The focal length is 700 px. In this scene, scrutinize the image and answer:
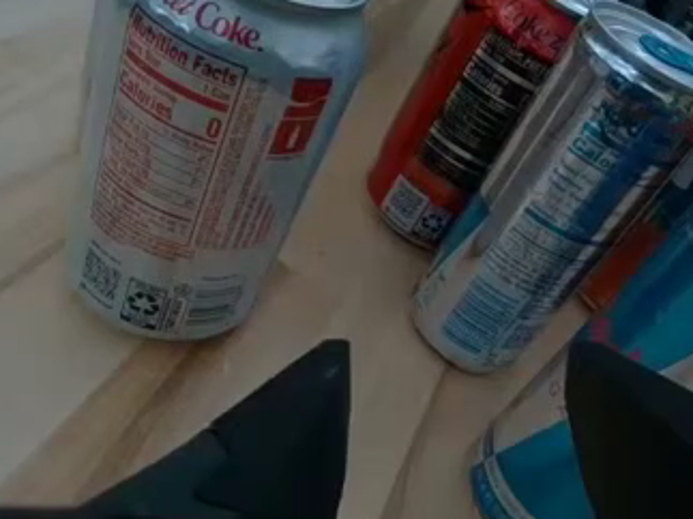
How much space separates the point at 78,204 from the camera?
0.687 ft

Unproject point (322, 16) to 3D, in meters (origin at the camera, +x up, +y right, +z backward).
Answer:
(0.056, -0.005, -0.161)

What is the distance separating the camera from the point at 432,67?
0.28 m

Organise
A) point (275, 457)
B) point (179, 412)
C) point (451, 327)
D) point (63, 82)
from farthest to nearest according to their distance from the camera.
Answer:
1. point (63, 82)
2. point (451, 327)
3. point (179, 412)
4. point (275, 457)

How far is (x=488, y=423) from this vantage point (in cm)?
25.7

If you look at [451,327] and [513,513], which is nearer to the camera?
[513,513]

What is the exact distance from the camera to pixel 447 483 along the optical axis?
0.762 feet

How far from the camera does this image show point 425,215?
0.30m

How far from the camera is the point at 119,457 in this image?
0.20 m

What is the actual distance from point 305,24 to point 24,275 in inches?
5.12

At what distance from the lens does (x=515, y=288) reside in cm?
24.0

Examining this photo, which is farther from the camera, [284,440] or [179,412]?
[179,412]

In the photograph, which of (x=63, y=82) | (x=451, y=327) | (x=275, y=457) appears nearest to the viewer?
(x=275, y=457)

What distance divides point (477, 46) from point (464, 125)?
0.03 metres

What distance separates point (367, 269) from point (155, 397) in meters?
0.11

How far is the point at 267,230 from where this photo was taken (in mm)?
201

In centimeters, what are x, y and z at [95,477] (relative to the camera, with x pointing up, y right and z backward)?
(-5.9, -6.7, -19.3)

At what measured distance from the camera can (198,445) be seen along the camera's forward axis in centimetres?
7.1

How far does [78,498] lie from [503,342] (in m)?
0.15

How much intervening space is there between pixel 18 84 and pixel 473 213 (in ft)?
0.63

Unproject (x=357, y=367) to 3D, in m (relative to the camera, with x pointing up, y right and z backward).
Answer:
(-0.039, 0.004, -0.253)

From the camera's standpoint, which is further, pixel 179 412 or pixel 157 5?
pixel 179 412
